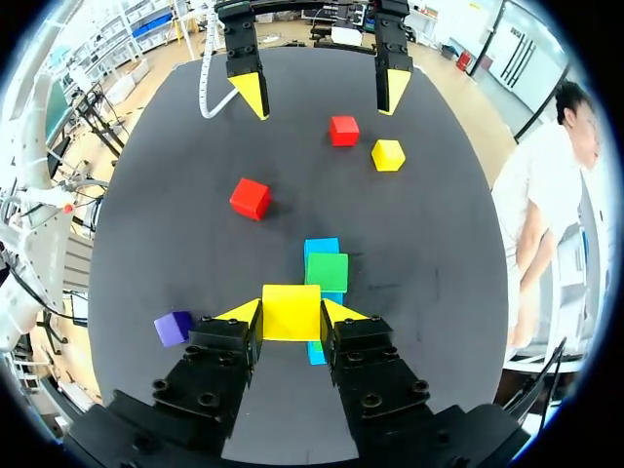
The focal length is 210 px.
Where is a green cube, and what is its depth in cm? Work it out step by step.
Pixel: (326, 268)
Opposite edges: (305, 272), (347, 272)
Size in the image = 347 - 305 = 42 px
Real size ~ 3.1 cm
Distance from the camera = focal length * real size / size in the image = 210 * 3.1 / 42 = 15.5 cm
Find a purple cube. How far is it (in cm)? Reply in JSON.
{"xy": [174, 326], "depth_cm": 15.3}
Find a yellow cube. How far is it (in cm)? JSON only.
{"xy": [388, 156], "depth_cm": 22.2}
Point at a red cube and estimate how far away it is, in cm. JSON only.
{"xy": [343, 129], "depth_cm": 23.3}
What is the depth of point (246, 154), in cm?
25.0
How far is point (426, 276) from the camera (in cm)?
20.4
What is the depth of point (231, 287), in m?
0.198
